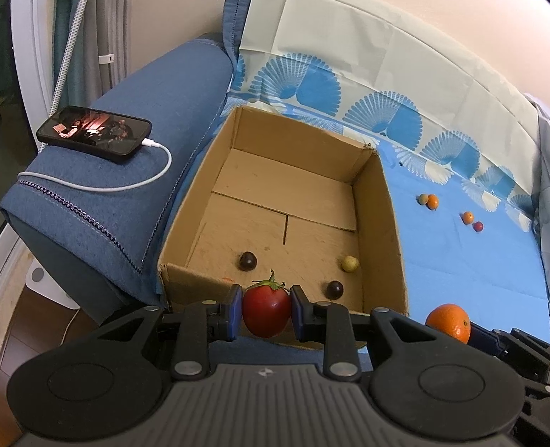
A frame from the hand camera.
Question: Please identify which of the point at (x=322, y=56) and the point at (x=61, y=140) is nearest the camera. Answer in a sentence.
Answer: Of the point at (x=322, y=56) and the point at (x=61, y=140), nearest the camera position is the point at (x=61, y=140).

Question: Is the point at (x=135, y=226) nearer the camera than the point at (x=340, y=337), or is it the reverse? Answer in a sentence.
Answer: Of the two, the point at (x=135, y=226) and the point at (x=340, y=337), the one nearest the camera is the point at (x=340, y=337).

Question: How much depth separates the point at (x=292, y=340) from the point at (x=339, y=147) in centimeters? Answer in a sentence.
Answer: The difference in camera distance, the point at (x=339, y=147) minus the point at (x=292, y=340), is 15.8 centimetres.

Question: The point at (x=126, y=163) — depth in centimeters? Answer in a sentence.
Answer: The camera is separated from the point at (x=126, y=163) by 26.6 centimetres.

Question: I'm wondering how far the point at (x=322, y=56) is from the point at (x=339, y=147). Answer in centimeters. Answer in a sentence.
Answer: The vector from the point at (x=339, y=147) to the point at (x=322, y=56) has a length of 34.2 centimetres.

